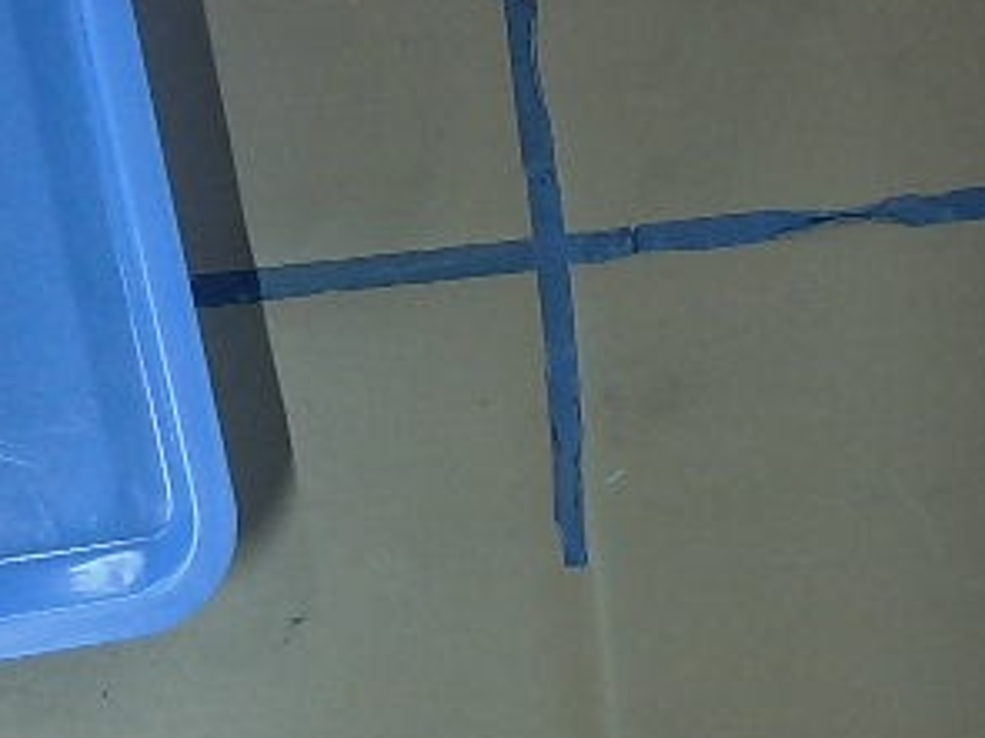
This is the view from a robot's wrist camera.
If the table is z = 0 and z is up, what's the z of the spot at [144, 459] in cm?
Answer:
Its height is 0.0 centimetres.
